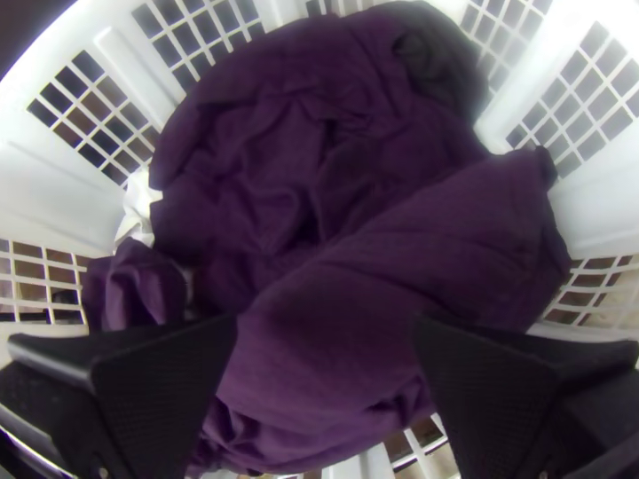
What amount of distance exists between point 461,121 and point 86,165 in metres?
0.394

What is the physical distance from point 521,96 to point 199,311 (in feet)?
1.242

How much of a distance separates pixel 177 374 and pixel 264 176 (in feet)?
0.610

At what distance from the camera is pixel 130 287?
19.4cm

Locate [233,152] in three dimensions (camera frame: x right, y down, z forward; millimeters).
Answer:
(-70, -72, 238)

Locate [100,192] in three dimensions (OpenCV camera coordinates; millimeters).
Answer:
(-239, -52, 270)

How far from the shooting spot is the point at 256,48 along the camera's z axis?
0.239 meters

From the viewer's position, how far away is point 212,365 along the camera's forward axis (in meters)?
0.088

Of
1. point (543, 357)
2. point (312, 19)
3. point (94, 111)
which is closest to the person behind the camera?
point (543, 357)

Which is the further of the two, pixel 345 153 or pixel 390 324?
pixel 345 153

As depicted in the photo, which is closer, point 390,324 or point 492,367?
point 492,367

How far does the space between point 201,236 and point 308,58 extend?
0.608ft

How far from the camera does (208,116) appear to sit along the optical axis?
23.8 centimetres

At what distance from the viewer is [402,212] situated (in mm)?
151

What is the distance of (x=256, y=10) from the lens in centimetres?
22.5

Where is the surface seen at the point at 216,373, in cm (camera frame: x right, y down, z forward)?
(-3.5, 4.5, 9.2)

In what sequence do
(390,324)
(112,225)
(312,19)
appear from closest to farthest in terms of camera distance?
(390,324) → (312,19) → (112,225)

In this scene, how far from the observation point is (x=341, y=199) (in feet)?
0.731

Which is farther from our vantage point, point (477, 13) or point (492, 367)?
point (477, 13)

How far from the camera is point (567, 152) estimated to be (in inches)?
8.71

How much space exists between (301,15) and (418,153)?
0.603 ft

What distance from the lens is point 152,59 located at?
210mm

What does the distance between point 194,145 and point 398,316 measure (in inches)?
8.83
